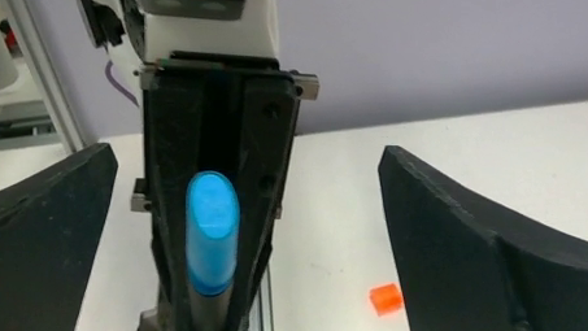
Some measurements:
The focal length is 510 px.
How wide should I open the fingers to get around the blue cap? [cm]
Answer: 1.6 cm
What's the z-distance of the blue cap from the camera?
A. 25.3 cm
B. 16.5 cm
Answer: B
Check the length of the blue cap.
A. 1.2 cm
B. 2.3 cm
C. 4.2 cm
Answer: C
